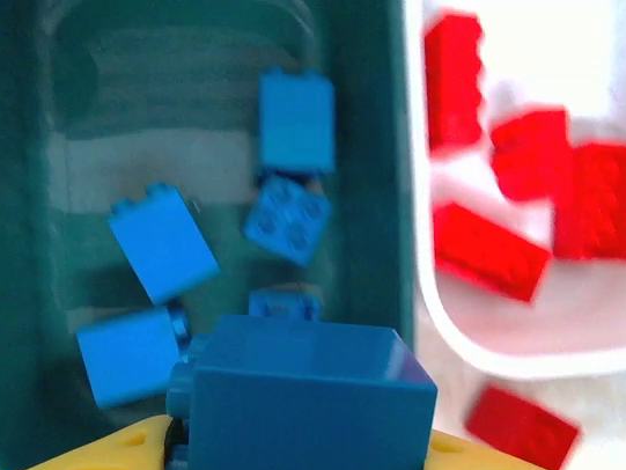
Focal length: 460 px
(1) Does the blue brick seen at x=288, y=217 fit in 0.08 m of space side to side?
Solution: Yes.
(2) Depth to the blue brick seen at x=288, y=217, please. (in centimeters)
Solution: About 21.1 cm from the camera.
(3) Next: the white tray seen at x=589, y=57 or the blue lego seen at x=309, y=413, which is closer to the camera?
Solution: the blue lego
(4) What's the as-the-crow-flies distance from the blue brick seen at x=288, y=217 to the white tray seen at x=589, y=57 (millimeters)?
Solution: Around 200 mm, point to point.
